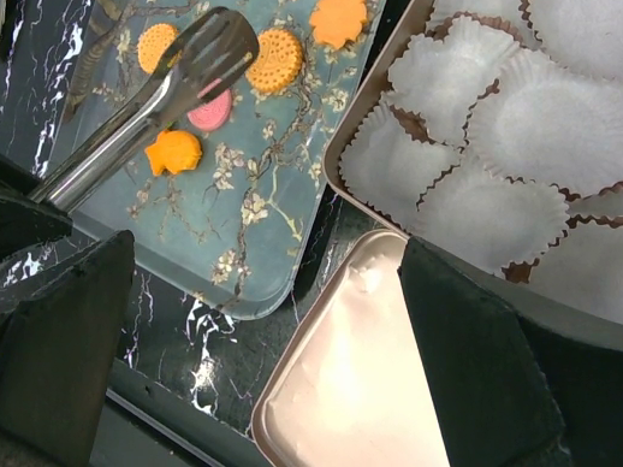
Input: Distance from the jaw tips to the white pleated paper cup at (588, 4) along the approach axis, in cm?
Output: 16.0cm
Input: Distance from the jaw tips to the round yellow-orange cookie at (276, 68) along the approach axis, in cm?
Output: 21.2cm
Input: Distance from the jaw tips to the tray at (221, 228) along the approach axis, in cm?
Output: 13.6cm
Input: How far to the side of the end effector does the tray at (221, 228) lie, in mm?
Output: left 35mm
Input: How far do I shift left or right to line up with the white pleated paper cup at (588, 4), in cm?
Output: right 18.0cm
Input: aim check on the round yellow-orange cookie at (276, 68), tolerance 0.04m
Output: no
